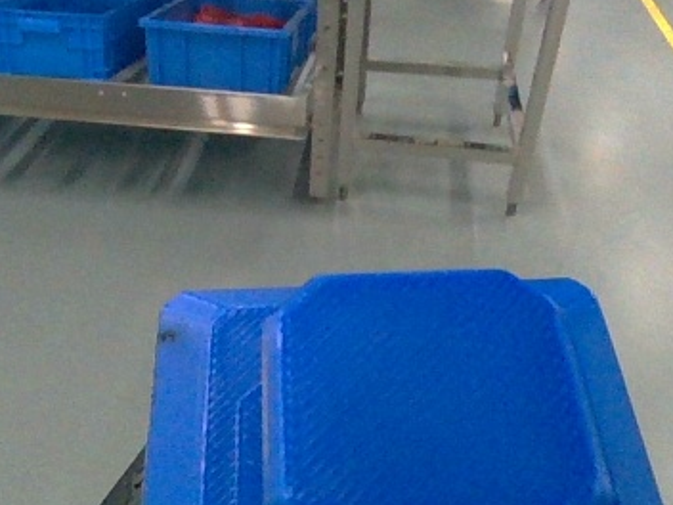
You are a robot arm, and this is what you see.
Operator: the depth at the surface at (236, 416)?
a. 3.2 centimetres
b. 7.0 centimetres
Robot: b. 7.0 centimetres
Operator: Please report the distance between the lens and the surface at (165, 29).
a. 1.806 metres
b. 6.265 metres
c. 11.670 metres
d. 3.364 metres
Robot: a. 1.806 metres
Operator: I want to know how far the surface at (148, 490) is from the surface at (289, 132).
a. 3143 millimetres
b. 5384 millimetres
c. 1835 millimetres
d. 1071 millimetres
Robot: c. 1835 millimetres
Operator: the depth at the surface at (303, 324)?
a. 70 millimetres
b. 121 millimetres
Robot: a. 70 millimetres
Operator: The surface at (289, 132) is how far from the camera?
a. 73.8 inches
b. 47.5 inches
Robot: a. 73.8 inches
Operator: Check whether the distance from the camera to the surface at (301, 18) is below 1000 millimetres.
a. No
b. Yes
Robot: a. No
